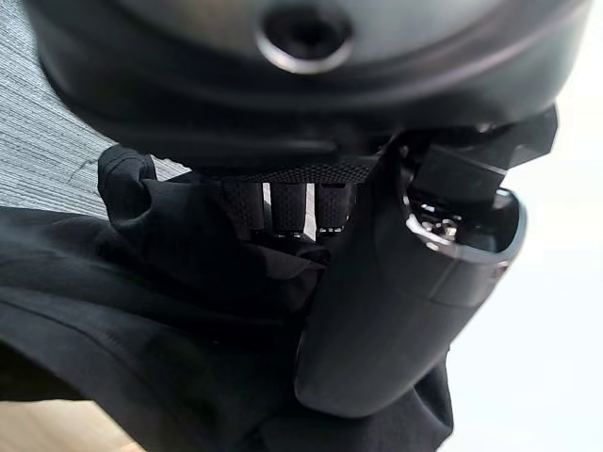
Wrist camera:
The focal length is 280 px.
need distance the spot at pixel (102, 347) to the spot at pixel (41, 376)
Answer in inches. Digits only. -> 2.2
Compared to the spot at pixel (102, 347), how much farther from the lens is the spot at pixel (41, 376)? Answer in inches. Digits only. -> 1.0
Along the viewing direction, how far away is the spot at pixel (315, 336)? Answer in inches. Digits only. -> 3.2
Is the spot at pixel (71, 324) farther from the camera than the spot at pixel (493, 128), or is it the other way around? -> spot at pixel (71, 324)
is the spot at pixel (122, 330) more distant from the lens than the spot at pixel (459, 212)
(Y/N) -> Y.
